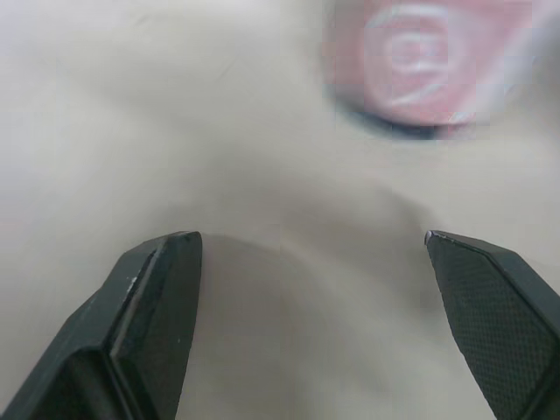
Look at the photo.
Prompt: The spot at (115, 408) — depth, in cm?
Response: about 5.9 cm

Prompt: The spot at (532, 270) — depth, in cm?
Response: about 6.9 cm

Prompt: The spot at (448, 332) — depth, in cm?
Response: about 9.0 cm

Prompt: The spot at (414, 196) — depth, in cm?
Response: about 10.9 cm

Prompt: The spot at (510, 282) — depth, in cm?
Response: about 6.7 cm

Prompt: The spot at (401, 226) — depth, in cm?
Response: about 10.6 cm

